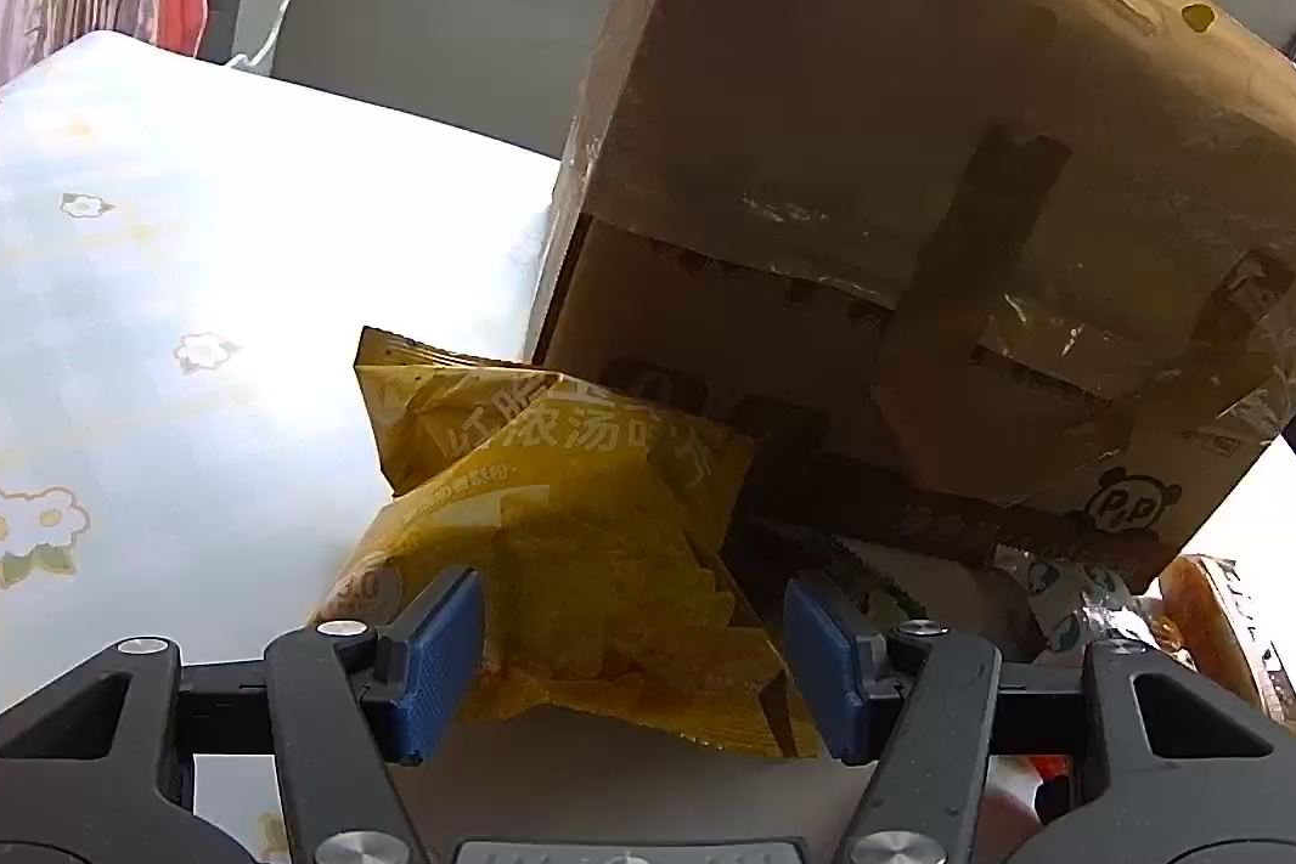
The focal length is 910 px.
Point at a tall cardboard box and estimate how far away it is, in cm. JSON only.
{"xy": [927, 190], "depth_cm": 24.5}
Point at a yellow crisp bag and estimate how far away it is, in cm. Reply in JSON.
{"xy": [589, 503], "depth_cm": 20.2}
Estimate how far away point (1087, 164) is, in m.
0.235
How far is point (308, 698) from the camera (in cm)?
8.3
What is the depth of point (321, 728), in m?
0.077
